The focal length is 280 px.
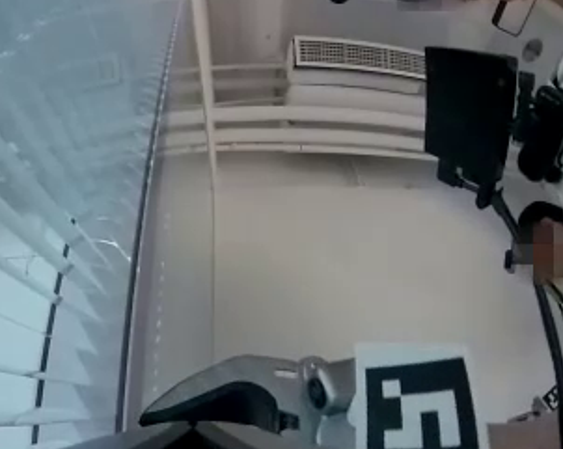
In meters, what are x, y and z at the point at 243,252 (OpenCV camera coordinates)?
(-0.199, 0.147, 1.502)

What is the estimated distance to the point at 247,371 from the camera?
0.576 ft

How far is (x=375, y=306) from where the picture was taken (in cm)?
151.7

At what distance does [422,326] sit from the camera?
5.005 feet

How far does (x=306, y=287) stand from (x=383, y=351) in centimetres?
135.5

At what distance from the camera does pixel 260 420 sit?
16.9 centimetres

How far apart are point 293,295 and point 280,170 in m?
0.828

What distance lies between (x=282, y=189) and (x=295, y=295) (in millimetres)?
673

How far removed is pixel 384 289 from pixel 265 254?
689mm

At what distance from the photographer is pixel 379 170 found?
207.6 centimetres

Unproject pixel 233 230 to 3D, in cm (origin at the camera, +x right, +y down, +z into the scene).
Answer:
(-25.9, 2.8, 156.5)

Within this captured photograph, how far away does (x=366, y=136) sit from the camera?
1.737 metres

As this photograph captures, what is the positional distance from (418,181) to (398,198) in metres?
0.299

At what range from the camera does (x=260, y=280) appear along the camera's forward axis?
56.71 inches

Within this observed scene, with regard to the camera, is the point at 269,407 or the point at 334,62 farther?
the point at 334,62

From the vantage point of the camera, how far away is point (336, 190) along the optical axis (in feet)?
6.159

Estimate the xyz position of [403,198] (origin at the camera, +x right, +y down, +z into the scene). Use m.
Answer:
(0.828, -0.186, 1.993)

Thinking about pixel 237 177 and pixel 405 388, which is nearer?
pixel 405 388

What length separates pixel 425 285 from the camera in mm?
1668

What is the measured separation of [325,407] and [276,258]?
139.3 centimetres
